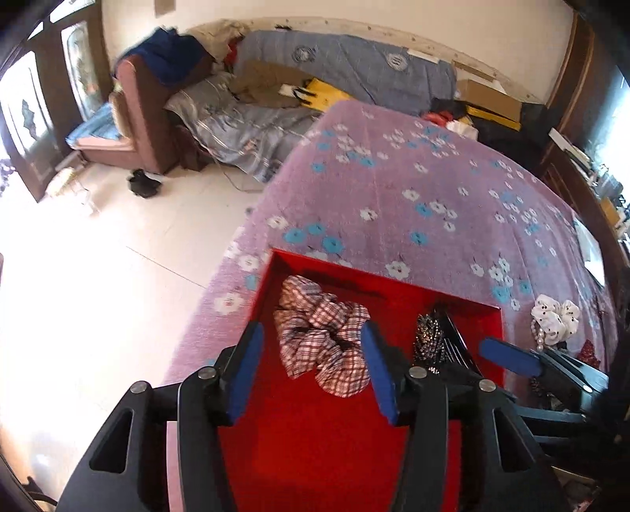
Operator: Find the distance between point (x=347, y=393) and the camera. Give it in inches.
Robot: Around 6.2 in
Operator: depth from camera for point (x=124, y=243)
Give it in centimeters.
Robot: Around 112.4 cm
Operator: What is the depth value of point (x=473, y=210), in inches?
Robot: Around 12.5 in
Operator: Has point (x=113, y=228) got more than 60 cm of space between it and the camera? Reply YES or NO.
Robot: YES
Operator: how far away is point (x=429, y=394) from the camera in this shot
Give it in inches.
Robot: Around 2.5 in
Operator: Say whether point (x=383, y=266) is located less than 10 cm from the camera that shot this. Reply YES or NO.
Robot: NO
